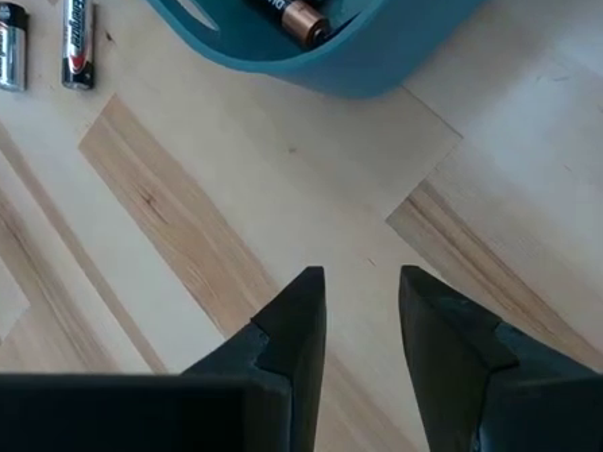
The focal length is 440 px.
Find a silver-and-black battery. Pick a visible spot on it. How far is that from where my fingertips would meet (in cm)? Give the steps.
Where the fingertips would meet: at (356, 288), depth ~ 10.9 cm
Silver-and-black battery: at (10, 49), depth ~ 25.1 cm
Ahead = object depth - fingertip depth = 25.1 - 10.9 = 14.2 cm
Right of the fingertips ~ -18.6 cm
Down from the fingertips ~ -11.3 cm
Total distance = sqrt(ahead**2 + right**2 + down**2) = sqrt(14.2**2 + (-18.6)**2 + (-11.3)**2) = 26.0 cm
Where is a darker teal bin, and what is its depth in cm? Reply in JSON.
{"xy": [387, 34], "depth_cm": 11.6}
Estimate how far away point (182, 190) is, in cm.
21.3
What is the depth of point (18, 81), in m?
0.254
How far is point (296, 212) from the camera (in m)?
0.190
